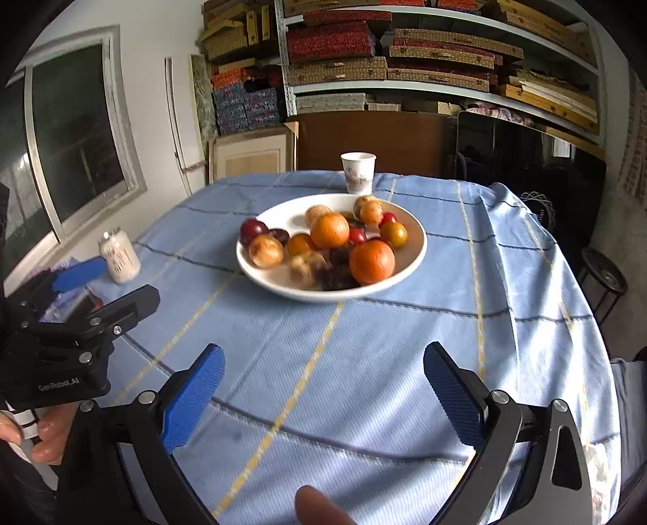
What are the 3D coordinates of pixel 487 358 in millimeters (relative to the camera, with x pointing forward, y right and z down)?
(194, 157, 80)

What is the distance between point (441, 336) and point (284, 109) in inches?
60.51

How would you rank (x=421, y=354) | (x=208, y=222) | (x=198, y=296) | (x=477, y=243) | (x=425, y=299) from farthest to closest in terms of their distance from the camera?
1. (x=208, y=222)
2. (x=477, y=243)
3. (x=198, y=296)
4. (x=425, y=299)
5. (x=421, y=354)

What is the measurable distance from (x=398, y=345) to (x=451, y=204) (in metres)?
0.375

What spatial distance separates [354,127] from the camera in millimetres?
1149

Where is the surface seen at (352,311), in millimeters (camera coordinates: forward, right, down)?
(267, 29, 39)

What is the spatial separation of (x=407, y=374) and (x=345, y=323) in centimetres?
8.4

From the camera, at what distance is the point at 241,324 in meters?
0.262

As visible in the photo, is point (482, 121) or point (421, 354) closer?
point (421, 354)

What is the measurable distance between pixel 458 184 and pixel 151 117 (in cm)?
158.8

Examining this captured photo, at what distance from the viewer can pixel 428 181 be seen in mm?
541

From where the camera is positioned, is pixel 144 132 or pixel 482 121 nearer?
pixel 482 121

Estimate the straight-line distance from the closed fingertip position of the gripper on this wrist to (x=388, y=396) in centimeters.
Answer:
10.2

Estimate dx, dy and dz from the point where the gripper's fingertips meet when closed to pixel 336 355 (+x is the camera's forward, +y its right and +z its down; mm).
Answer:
(96, 9, 39)

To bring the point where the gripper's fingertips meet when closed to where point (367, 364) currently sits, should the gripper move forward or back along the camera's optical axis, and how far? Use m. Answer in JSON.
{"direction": "forward", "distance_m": 0.085}

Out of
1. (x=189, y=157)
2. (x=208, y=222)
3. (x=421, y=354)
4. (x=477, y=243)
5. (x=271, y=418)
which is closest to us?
(x=271, y=418)

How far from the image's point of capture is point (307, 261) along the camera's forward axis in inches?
10.93

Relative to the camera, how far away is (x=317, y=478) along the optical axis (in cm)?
13.7

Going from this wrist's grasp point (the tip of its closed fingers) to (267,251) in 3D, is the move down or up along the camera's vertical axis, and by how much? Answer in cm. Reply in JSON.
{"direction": "up", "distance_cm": 6.6}

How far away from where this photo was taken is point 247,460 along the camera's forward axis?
0.147 meters

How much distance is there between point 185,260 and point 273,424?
319 mm

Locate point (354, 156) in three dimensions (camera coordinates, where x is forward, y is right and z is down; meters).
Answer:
(0.506, 0.064, -0.266)

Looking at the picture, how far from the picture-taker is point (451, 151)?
40.63 inches

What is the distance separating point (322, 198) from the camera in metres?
0.428

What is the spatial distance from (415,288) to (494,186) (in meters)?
0.491

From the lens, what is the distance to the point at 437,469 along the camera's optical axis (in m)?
0.125

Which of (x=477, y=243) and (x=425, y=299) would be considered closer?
(x=425, y=299)
